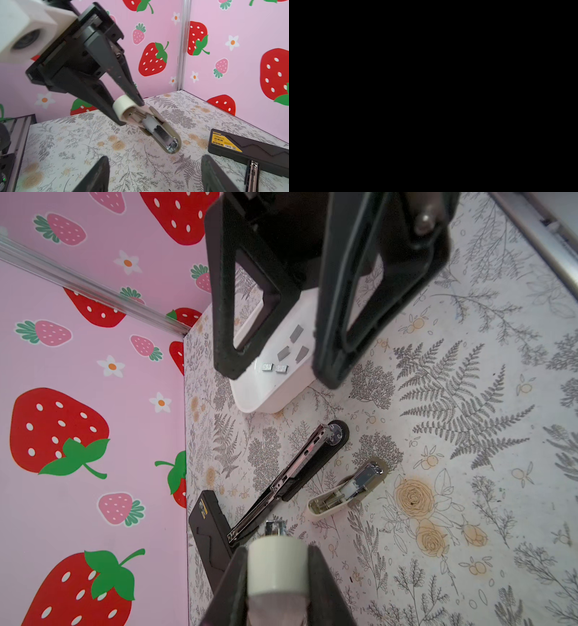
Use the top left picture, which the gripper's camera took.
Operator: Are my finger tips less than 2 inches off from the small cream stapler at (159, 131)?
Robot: no
